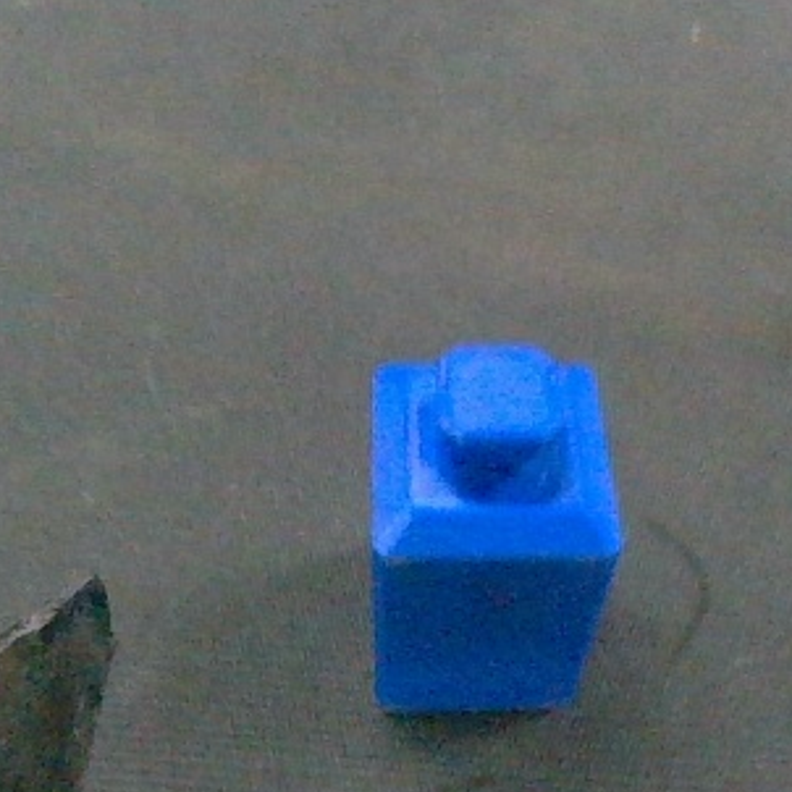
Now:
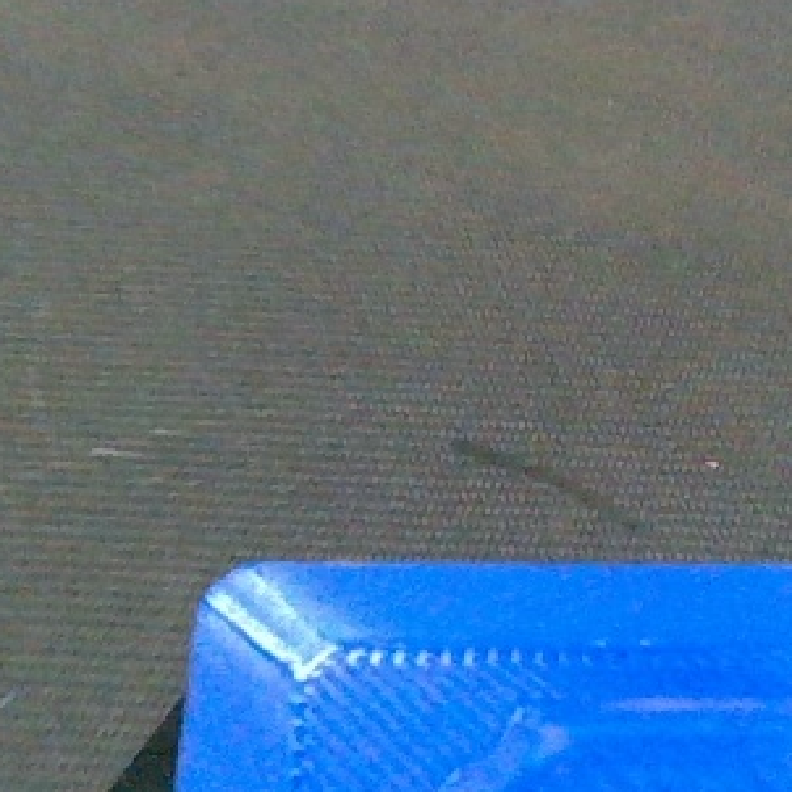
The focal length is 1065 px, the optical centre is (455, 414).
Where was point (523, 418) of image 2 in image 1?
hidden
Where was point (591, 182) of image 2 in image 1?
[511, 265]
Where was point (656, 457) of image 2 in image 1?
hidden
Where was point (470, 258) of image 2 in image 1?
[430, 308]
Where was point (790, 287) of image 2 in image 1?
[635, 331]
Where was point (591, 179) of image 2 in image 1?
[511, 263]
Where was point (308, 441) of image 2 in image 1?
[323, 411]
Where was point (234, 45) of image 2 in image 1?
[278, 173]
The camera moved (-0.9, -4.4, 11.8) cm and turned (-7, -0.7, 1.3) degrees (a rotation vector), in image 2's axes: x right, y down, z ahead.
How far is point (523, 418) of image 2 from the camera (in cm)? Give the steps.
In image 1: hidden, so can't triangulate
Estimated depth ~ 20.2 cm
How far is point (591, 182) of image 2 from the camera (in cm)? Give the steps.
In image 1: (511, 265)
Lens distortion: small
Without the rotation = (511, 265) rotated by (7, 0.7, -1.3) degrees = (521, 128)
Shift in x = 521 - 591 = -70 px
Pixels from centre = 521 - 455 = 66 px
Depth = (focal length * move right - pixels from centre * move ahead) / shift = (1065 * (-0.9) - 66 * 11.8) / (-70) = (-958.5 - 778.8) / (-70) = -1737.3 / (-70) = 24.8 cm
